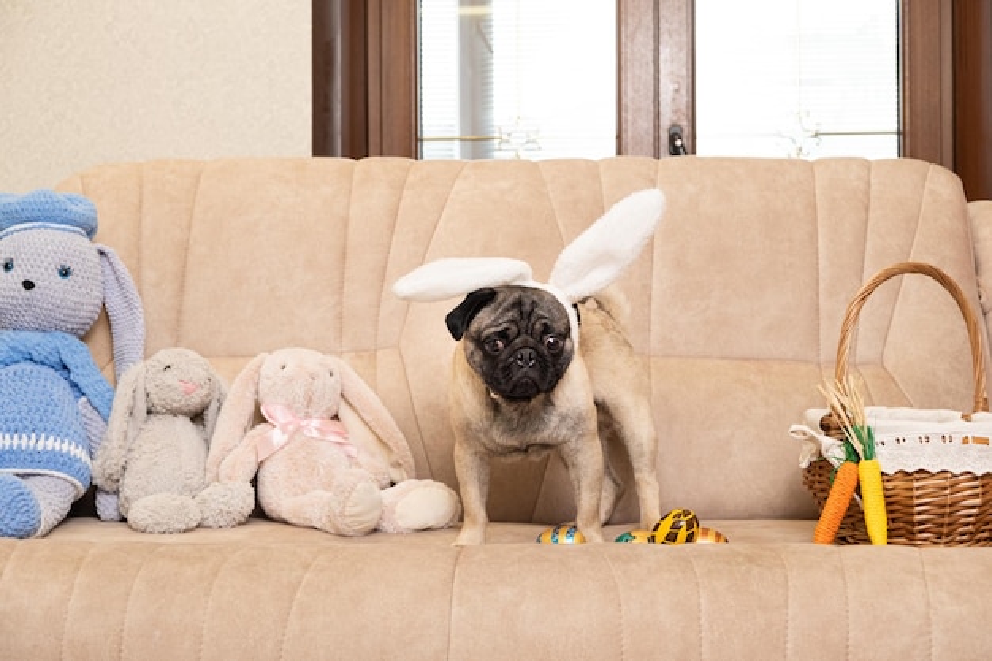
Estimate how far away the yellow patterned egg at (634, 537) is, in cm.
154.0
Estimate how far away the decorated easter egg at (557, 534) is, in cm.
155.2
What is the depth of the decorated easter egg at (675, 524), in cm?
151.5
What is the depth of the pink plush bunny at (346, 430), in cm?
175.9
